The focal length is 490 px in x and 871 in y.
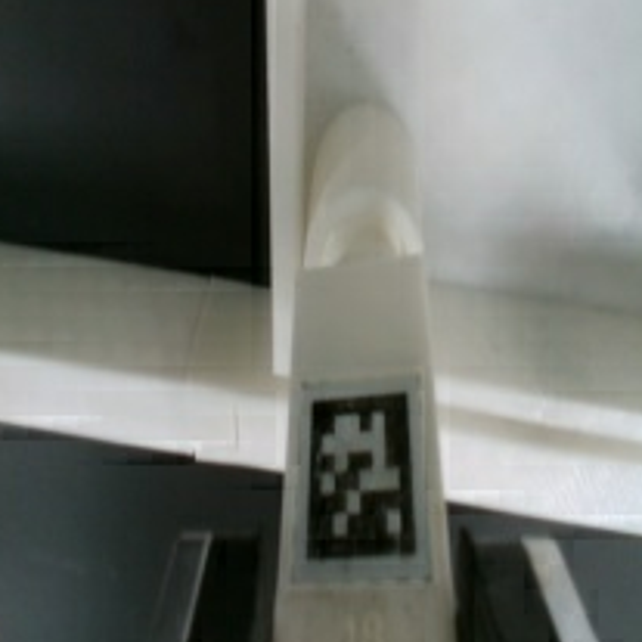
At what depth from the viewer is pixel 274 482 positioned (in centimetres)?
23.2

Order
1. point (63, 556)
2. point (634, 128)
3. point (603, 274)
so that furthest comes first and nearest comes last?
1. point (63, 556)
2. point (603, 274)
3. point (634, 128)

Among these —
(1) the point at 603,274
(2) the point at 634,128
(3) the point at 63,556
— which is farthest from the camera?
(3) the point at 63,556

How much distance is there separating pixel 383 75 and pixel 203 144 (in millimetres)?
60

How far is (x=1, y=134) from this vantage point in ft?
0.553

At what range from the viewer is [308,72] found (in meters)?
0.143

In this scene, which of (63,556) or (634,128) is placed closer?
(634,128)

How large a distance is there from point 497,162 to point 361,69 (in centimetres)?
4.5

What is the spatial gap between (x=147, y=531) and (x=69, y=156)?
12.8 cm

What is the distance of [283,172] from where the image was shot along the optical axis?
0.419 ft

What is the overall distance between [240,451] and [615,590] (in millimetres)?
189

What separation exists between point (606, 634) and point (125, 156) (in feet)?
0.859

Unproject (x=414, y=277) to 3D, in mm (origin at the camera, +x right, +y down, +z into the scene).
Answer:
(17, -4, 89)

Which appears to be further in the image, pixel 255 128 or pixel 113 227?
pixel 113 227

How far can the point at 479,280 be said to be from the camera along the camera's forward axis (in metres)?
0.166

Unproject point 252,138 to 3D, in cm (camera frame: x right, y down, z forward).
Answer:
(-2.2, -3.3, 15.8)

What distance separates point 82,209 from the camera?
0.177 metres

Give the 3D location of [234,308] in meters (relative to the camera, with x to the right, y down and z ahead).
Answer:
(-0.032, -0.003, 0.180)

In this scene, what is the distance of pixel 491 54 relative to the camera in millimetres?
136

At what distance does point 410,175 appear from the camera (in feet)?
0.457

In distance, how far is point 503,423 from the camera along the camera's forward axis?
154 millimetres

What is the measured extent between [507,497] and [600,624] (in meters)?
0.127
